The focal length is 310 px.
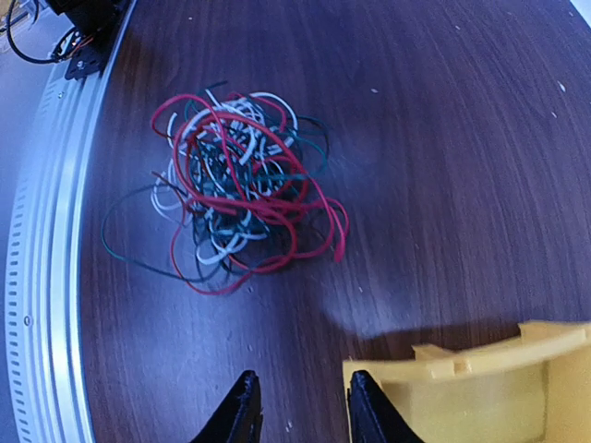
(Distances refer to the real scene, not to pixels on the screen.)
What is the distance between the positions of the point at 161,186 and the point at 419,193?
0.700ft

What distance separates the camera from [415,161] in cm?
23.8

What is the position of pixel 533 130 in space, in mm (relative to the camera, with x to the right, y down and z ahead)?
(226, -86, 237)

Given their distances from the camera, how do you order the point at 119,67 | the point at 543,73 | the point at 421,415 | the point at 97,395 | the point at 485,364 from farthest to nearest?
the point at 119,67, the point at 543,73, the point at 97,395, the point at 421,415, the point at 485,364

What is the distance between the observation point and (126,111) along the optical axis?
0.922 feet

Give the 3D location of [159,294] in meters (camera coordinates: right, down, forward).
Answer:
(-0.111, 0.059, 0.226)

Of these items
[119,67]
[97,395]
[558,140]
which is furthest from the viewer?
[119,67]

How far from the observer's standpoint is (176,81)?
284mm

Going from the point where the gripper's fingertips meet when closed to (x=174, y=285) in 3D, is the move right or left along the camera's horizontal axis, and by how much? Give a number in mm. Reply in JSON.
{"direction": "left", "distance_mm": 99}

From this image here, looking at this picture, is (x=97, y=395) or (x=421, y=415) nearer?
(x=421, y=415)

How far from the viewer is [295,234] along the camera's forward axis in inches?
9.05

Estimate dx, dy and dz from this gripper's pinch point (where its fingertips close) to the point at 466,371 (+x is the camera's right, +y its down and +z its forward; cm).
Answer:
(7.8, 1.8, 3.1)

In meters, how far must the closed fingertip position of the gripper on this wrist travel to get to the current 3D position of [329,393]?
0.126

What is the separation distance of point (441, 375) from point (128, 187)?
0.277 metres

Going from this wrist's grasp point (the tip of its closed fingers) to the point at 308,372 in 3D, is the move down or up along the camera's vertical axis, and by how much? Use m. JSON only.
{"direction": "down", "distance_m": 0.053}

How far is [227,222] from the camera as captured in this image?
0.706ft

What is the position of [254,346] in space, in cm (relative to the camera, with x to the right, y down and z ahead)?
(-3.2, 9.1, 21.0)

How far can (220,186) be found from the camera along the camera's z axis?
0.193 metres

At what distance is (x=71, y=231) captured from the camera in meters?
0.249

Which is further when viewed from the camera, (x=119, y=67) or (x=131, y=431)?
(x=119, y=67)

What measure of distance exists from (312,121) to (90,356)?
0.935ft

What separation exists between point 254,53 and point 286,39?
0.121 feet

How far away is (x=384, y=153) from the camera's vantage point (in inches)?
9.53

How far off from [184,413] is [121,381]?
6.2cm

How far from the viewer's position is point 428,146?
0.241 meters

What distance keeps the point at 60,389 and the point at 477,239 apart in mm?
394
